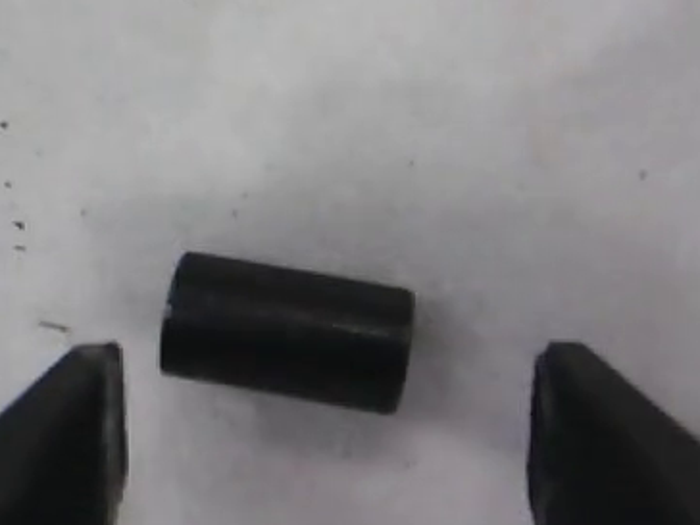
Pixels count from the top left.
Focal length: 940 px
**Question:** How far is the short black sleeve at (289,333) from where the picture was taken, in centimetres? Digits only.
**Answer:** 13.3

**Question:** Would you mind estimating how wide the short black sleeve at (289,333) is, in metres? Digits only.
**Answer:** 0.018

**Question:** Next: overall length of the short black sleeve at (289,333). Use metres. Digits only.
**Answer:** 0.035

